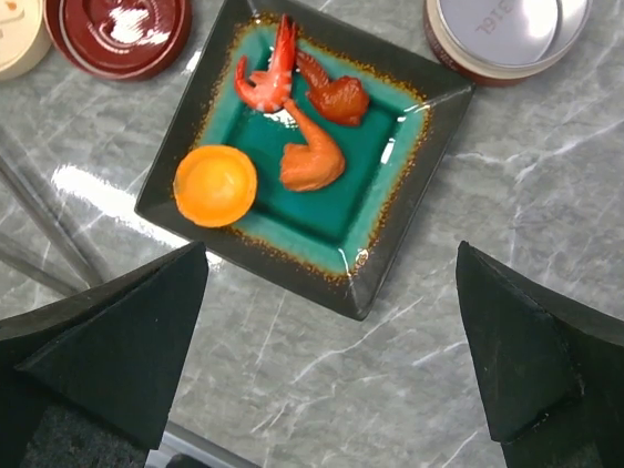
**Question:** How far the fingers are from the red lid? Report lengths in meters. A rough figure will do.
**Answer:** 0.34 meters

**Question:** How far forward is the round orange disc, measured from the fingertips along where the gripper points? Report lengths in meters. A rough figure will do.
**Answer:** 0.14 meters

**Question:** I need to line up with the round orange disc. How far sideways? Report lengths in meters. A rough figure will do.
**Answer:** left by 0.09 meters

